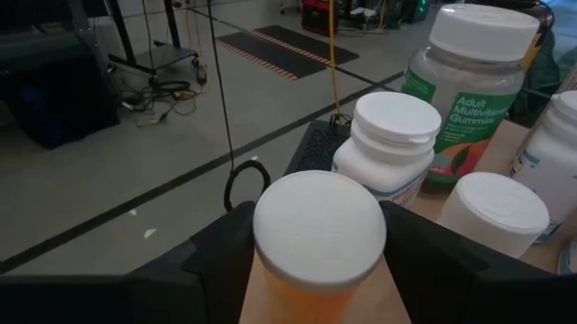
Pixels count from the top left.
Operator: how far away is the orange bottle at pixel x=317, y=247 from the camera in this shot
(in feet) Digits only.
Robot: 0.3
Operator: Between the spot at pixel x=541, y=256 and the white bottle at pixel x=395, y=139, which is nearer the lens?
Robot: white bottle at pixel x=395, y=139
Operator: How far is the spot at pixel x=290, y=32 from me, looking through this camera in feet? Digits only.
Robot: 11.9
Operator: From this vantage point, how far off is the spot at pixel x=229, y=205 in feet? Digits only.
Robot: 4.2
